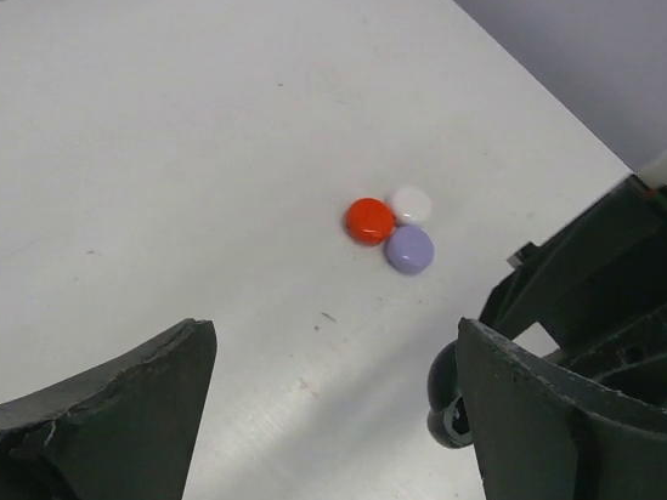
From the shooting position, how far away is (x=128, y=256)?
416mm

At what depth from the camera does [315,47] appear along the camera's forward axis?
588 mm

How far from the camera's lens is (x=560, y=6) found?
0.648m

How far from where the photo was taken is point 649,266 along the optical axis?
206 mm

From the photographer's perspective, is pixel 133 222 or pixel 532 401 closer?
pixel 532 401

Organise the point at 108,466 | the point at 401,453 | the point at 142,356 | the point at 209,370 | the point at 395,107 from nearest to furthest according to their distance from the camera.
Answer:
the point at 108,466 → the point at 142,356 → the point at 209,370 → the point at 401,453 → the point at 395,107

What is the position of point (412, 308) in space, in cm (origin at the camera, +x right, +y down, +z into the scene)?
(7.8, 5.9, 47.1)

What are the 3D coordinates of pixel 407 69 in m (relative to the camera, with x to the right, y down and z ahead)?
(0.095, -0.230, 0.616)

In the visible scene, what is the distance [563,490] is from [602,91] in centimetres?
72.6

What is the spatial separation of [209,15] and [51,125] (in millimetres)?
228

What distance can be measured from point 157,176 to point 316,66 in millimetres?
241

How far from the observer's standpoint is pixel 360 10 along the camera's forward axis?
64.0 centimetres

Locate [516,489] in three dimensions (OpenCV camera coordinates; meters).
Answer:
(0.038, 0.050, 0.096)

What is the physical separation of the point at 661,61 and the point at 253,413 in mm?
642

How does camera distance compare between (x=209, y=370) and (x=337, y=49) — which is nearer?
(x=209, y=370)

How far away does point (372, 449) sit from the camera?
40.3 cm

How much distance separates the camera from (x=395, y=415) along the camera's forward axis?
42.1 cm

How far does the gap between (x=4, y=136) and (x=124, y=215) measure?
5.16 inches

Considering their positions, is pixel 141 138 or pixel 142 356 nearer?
pixel 142 356

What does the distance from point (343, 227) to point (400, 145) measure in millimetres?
138

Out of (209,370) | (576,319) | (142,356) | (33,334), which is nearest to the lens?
(142,356)

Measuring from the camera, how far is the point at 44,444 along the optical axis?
0.064 m

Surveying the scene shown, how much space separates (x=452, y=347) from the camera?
8.14 inches
